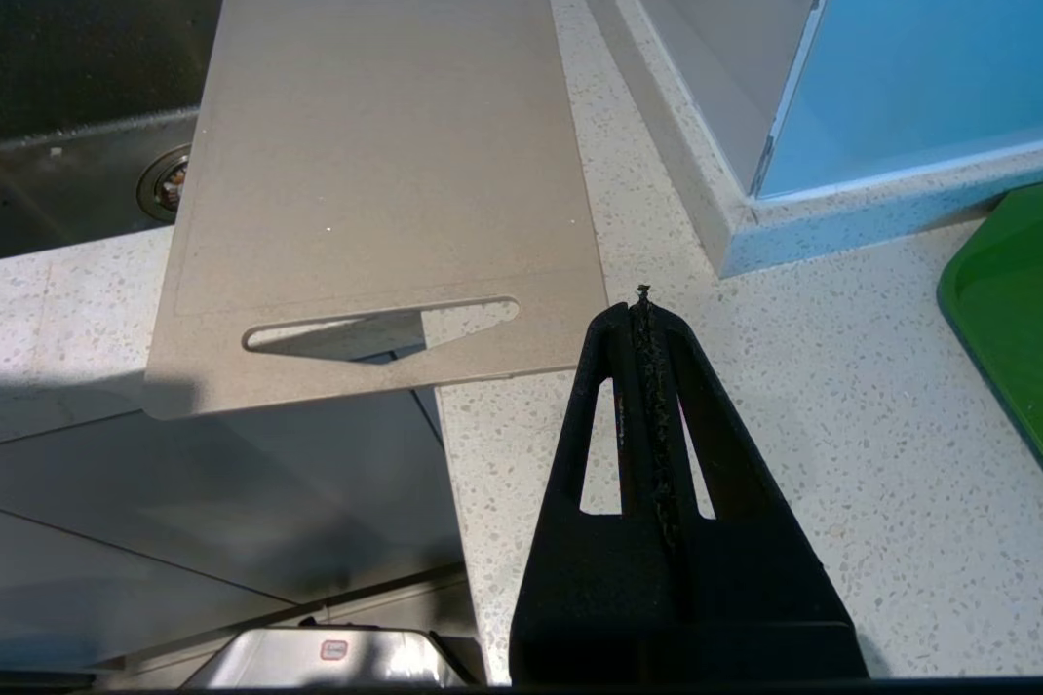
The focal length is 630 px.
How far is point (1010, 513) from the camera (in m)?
0.30
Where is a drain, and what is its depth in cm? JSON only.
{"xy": [161, 184], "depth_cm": 67.5}
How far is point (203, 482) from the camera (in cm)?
45.8
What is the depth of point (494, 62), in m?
0.46
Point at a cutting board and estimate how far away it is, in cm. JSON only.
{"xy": [386, 199], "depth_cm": 39.7}
